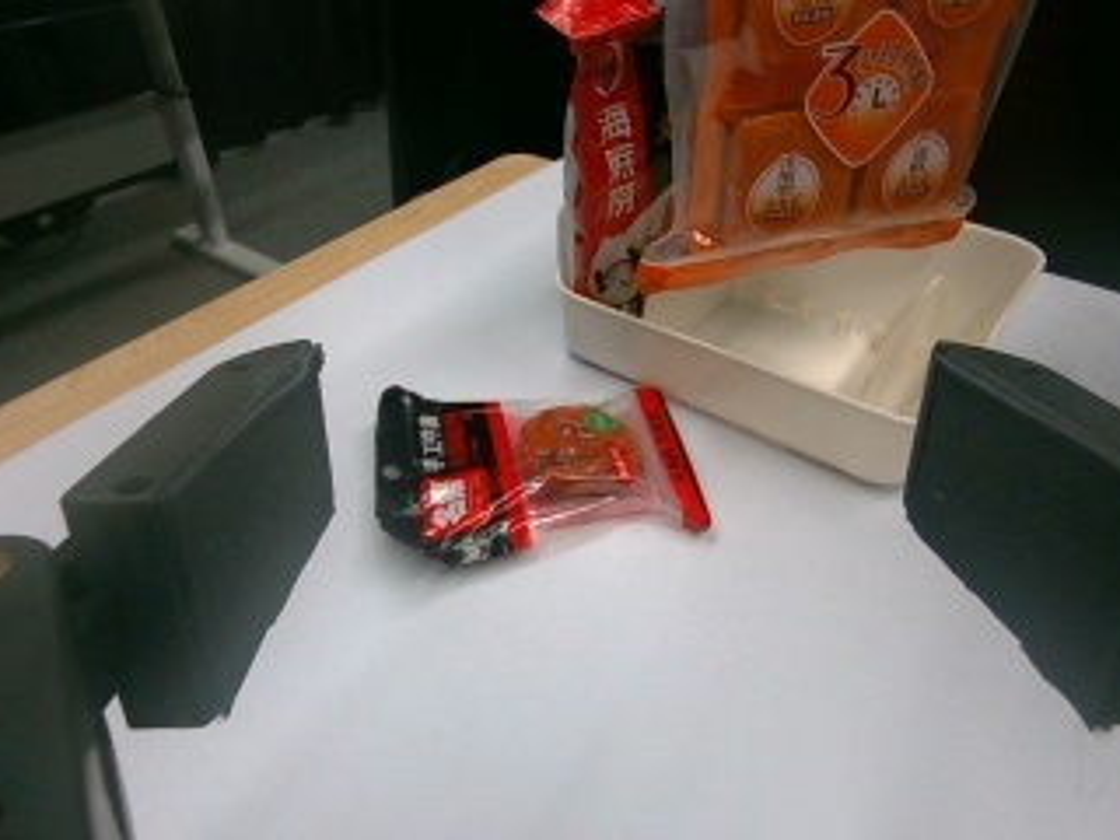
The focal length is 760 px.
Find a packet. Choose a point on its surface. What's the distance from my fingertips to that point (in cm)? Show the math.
Where the fingertips would meet: pixel (603, 387), depth ~ 10.8 cm
Packet: pixel (495, 470), depth ~ 36.5 cm
Forward = object depth - fingertip depth = 36.5 - 10.8 = 25.7 cm
Right of the fingertips ~ -4.1 cm
Down from the fingertips ~ 2.8 cm
Distance = sqrt(forward**2 + right**2 + down**2) = sqrt(25.7**2 + (-4.1)**2 + 2.8**2) = 26.2 cm
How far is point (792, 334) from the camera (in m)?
0.49
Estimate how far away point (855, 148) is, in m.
0.37
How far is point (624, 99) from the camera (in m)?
0.38
